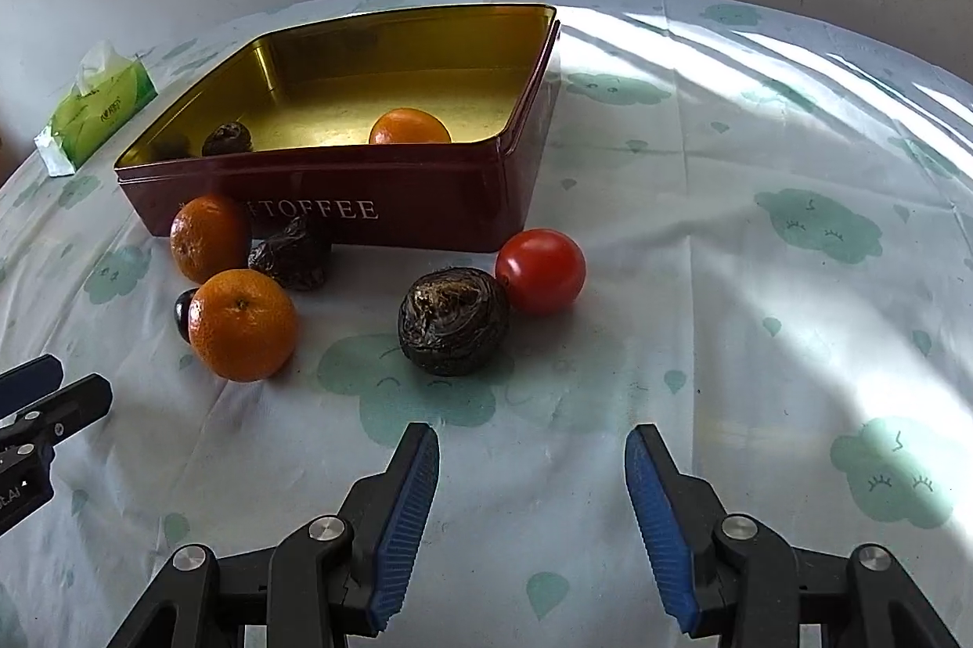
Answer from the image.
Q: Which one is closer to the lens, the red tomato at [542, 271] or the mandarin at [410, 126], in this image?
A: The red tomato is closer to the camera.
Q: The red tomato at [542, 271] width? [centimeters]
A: Close to 2.9 centimeters.
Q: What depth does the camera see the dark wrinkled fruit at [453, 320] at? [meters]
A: The depth is 0.147 meters.
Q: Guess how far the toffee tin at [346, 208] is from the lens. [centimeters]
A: Close to 18.4 centimeters.
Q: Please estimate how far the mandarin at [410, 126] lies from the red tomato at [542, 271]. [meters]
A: Around 0.104 meters.
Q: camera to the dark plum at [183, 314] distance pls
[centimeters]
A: Maybe 15.5 centimeters.
